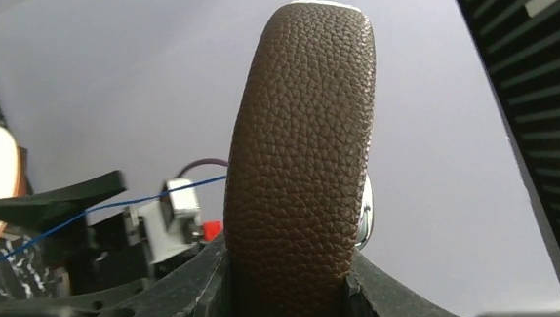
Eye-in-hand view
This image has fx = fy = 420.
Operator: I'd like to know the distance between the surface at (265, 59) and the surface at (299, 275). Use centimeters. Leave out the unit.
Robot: 5.4
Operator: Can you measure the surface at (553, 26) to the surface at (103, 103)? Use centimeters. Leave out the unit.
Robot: 271.2
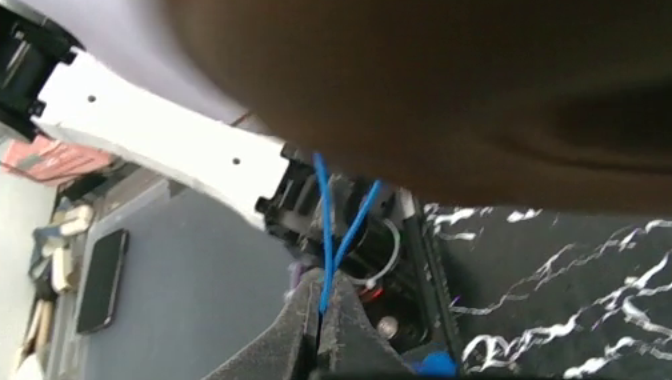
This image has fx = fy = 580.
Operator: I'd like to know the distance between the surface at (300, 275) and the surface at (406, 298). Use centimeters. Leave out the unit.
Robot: 13.7
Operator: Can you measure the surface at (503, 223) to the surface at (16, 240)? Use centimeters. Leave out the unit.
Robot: 244.8
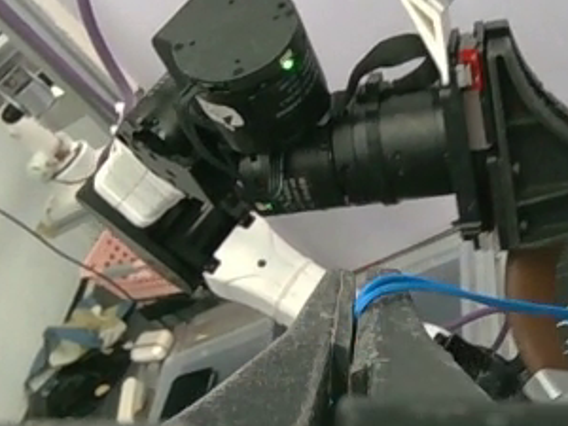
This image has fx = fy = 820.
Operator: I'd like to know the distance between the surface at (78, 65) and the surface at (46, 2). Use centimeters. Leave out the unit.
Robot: 6.4
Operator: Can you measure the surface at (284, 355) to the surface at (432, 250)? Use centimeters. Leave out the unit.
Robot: 86.3
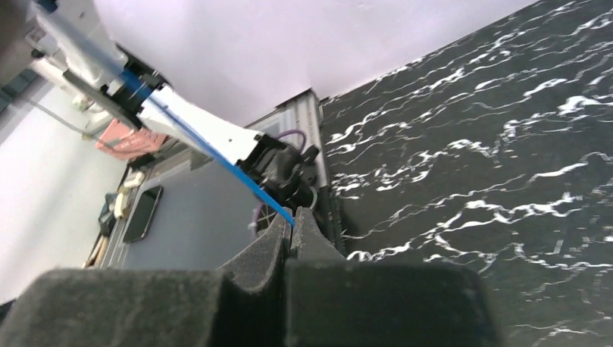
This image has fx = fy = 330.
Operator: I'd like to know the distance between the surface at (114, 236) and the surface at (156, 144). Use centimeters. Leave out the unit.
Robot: 25.9
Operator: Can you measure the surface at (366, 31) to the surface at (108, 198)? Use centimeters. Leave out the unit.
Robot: 231.6
